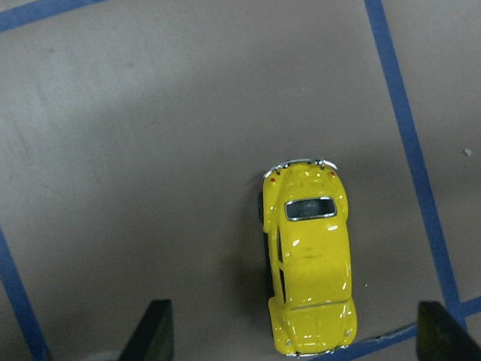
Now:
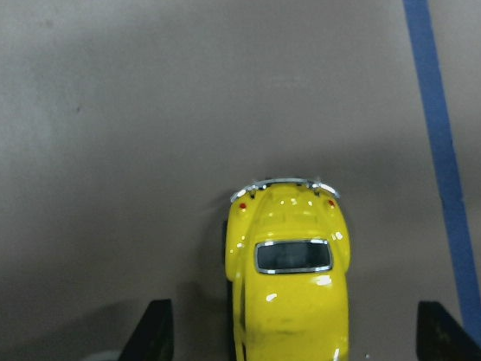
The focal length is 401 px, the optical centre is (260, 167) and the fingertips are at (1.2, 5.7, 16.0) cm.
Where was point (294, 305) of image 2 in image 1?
[313, 239]
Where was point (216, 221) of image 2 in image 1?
[253, 194]
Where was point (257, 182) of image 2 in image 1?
[281, 163]
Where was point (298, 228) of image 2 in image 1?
[312, 190]
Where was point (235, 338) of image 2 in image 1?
[273, 273]
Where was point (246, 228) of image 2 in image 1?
[277, 194]
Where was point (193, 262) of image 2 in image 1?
[239, 225]
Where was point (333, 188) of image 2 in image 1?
[333, 163]
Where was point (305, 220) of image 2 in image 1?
[316, 185]
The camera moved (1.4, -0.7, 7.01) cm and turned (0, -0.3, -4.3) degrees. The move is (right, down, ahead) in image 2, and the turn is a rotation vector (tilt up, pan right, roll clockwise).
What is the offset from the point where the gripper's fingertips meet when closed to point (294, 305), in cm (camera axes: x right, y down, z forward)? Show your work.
In image 1: (313, 239)
Lens distortion: small
Without the rotation = (313, 239) rotated by (0, 0.3, 4.3) degrees = (310, 243)
Shift in y = 243 − 305 = -62 px
Pixels from centre = 243 − 167 = 76 px
Depth = (focal length × move down − pixels from centre × move ahead) / shift = (401 × (-0.7) − 76 × 7.01) / (-62) = (-280.7 − 532.76) / (-62) = -813.46 / (-62) = 13.1 cm
Right of the camera = (x − centre x) × depth / focal length = (294 − 260) × 13.1 / 401 = 1.1 cm
Down from the camera = (y − centre y) × depth / focal length = (305 − 167) × 13.1 / 401 = 4.5 cm
Offset = (right, down, depth) − fingertips = (1.1, 4.5, 13.1) − (1.2, 5.7, 16.0) = (-0.1, -1.2, -2.9) cm
Between the fingers? maybe
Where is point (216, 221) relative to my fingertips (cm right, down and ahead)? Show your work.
In image 1: (253, 194)
Lens distortion: small
Without the rotation = (253, 194) rotated by (0, 0.3, 4.3) degrees = (253, 193)
Shift in x = 253 − 216 = 37 px
Pixels from centre = 253 − 260 = -7 px
Depth = (focal length × move right − pixels from centre × move ahead) / shift = (401 × 1.4 − (-7) × 7.01) / 37 = (561.4 − (-49.07)) / 37 = 610.47 / 37 = 16.5 cm
Right of the camera = (x − centre x) × depth / focal length = (216 − 260) × 16.5 / 401 = -1.8 cm
Down from the camera = (y − centre y) × depth / focal length = (221 − 167) × 16.5 / 401 = 2.2 cm
Offset = (right, down, depth) − fingertips = (-1.8, 2.2, 16.5) − (1.2, 5.7, 16.0) = (-3.0, -3.5, 0.5) cm
Between the fingers? no
